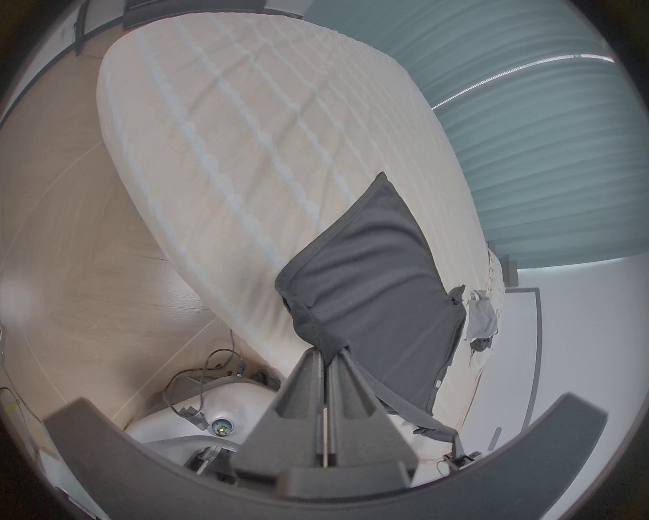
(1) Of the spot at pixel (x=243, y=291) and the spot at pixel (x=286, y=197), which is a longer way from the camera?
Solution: the spot at pixel (x=286, y=197)
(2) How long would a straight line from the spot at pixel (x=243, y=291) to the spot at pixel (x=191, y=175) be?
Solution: 13.4 cm
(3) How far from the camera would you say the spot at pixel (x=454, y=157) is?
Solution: 82.7 cm
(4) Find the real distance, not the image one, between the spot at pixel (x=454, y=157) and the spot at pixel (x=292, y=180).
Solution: 117.6 cm
